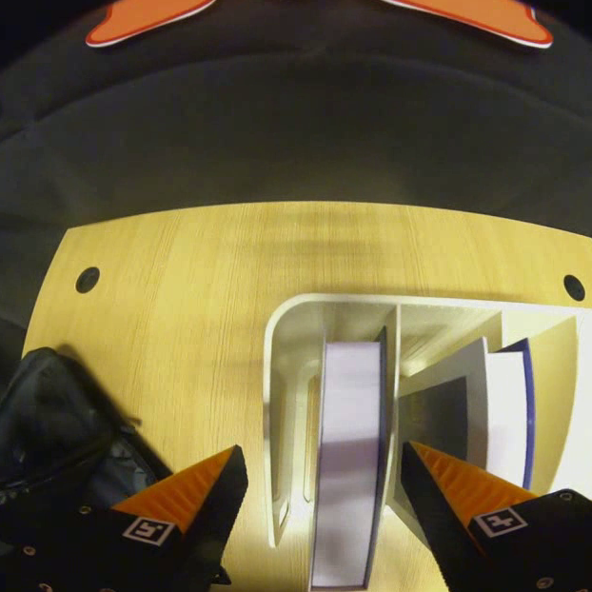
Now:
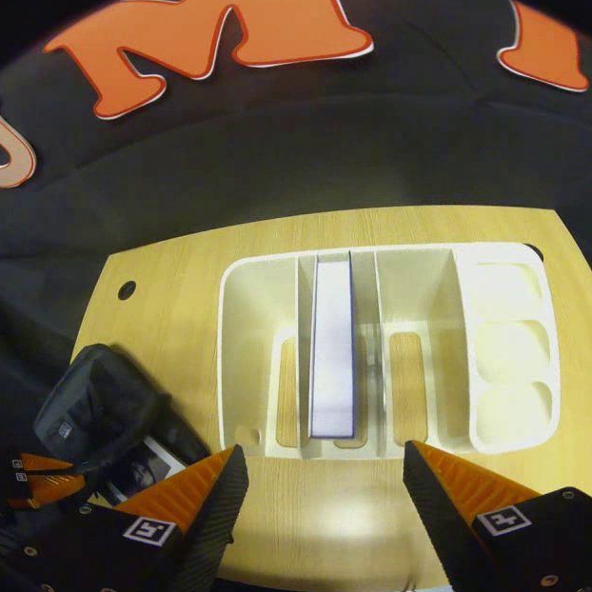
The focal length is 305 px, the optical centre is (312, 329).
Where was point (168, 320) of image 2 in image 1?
[140, 324]
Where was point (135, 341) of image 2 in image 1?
[96, 348]
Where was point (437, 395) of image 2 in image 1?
hidden
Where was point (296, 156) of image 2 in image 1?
[365, 126]
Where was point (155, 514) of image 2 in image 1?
on the gripper
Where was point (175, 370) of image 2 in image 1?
[153, 399]
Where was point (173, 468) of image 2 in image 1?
hidden
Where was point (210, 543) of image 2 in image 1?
on the gripper
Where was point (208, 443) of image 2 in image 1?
hidden
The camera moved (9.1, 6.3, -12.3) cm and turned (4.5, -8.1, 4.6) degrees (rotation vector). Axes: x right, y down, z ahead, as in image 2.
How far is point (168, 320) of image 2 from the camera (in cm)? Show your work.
Same point in image 1: (140, 324)
Lens distortion: too large to triangulate
Depth ≈ 53.0 cm
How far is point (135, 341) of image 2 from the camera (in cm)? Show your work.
Same point in image 1: (96, 348)
Lens distortion: too large to triangulate
Depth ≈ 52.6 cm
